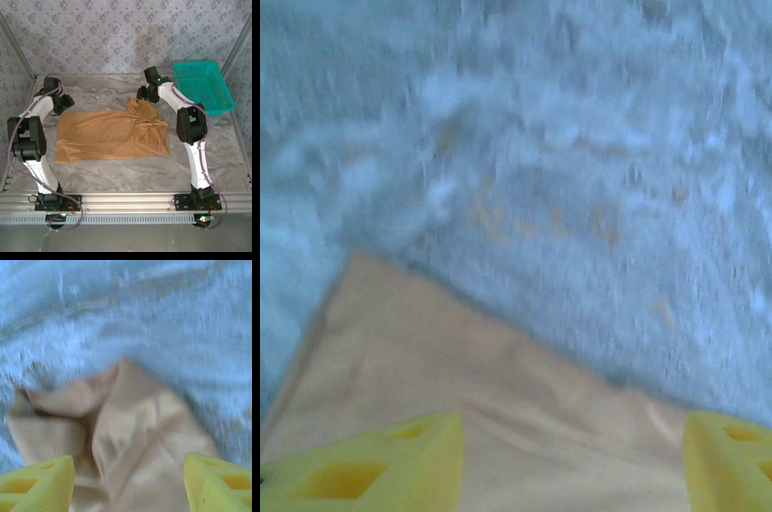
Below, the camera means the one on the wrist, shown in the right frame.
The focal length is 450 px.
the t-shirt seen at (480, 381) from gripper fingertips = 2.9 in
